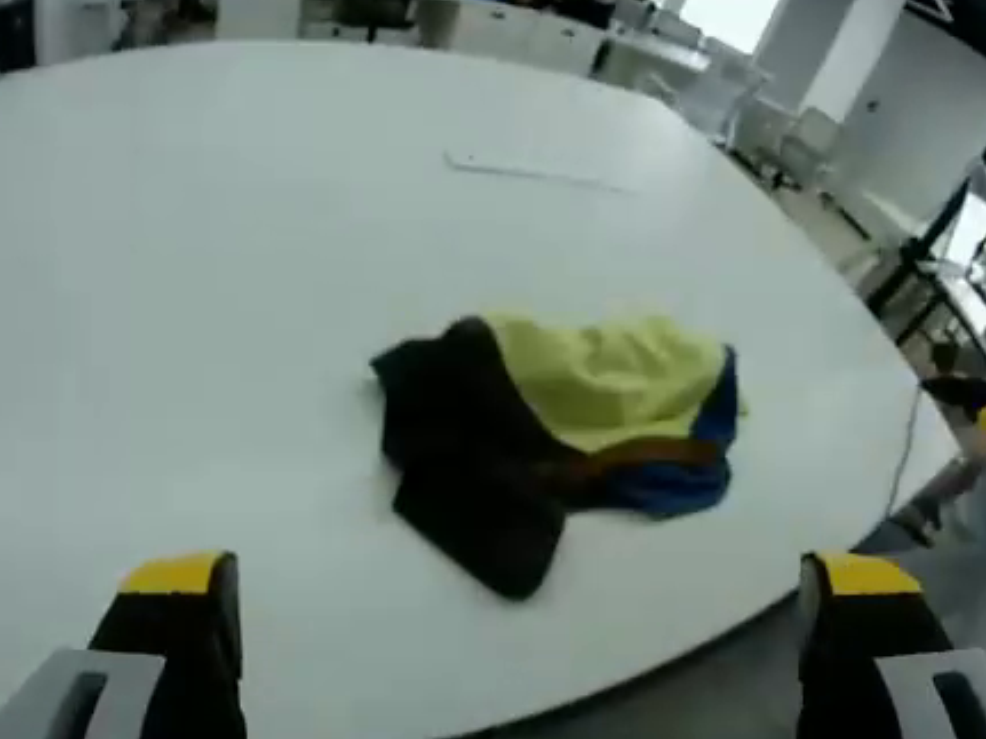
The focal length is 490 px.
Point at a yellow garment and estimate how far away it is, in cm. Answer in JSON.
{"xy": [611, 383], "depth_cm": 33.5}
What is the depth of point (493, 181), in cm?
58.9
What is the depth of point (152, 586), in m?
0.066
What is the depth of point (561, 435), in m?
0.330
